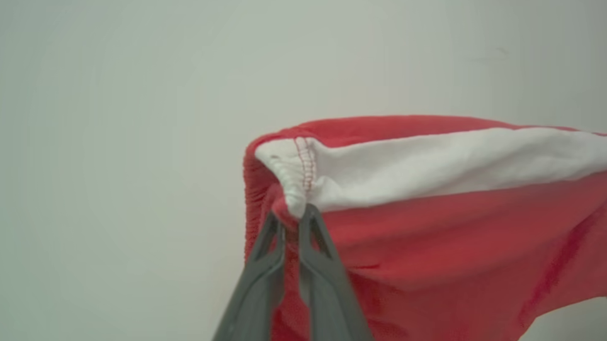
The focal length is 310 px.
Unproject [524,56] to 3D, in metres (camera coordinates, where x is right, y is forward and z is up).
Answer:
(0.291, 0.427, 0.150)

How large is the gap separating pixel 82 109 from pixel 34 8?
8.5cm

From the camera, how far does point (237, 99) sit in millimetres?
292

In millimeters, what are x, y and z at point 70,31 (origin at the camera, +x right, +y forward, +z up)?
(-191, 248, 115)

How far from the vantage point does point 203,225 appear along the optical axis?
0.294 meters

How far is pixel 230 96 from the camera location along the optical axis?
0.290 metres

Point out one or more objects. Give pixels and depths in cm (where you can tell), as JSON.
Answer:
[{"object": "pale wall", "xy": [42, 122], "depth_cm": 24.0}, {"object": "white band", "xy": [451, 163]}, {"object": "garment", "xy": [451, 243]}]

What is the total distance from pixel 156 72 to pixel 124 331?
0.809 ft

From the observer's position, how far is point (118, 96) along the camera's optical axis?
260 mm

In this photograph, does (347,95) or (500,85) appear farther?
(500,85)

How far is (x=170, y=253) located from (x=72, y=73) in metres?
0.177

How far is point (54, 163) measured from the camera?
0.244 meters

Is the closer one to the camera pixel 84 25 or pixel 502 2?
pixel 84 25

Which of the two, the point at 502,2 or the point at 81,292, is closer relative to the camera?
the point at 81,292

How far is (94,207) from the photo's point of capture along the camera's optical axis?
260 mm

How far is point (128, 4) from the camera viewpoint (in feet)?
0.862

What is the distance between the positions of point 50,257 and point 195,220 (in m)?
0.131

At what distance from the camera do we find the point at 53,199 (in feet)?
0.810
